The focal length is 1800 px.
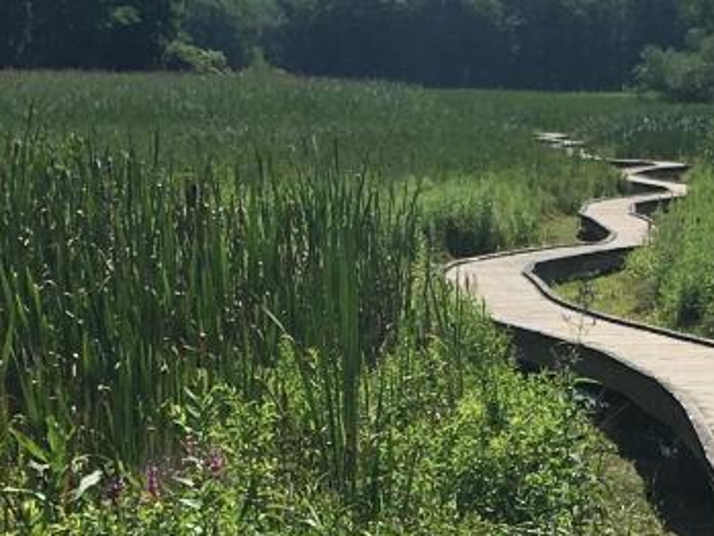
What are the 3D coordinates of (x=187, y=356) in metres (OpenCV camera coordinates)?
(-0.68, 0.36, 7.47)

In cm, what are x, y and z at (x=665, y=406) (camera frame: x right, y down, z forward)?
(192, 86, 1106)

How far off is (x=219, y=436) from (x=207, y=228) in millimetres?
2593

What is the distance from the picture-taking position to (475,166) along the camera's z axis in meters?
25.3

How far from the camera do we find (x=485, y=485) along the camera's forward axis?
21.3ft

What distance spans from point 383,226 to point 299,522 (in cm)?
488

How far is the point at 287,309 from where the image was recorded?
808 cm

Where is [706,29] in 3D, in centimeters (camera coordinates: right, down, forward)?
(1411, -965, 7193)

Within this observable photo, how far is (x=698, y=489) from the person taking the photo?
1102 cm

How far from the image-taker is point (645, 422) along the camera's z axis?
506 inches

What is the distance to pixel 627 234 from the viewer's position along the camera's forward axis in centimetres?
2122

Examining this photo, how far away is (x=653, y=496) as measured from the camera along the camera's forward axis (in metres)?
10.8

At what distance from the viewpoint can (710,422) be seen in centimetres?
1039

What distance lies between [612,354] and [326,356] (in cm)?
550

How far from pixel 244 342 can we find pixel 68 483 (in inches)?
63.1

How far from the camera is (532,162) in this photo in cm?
2730
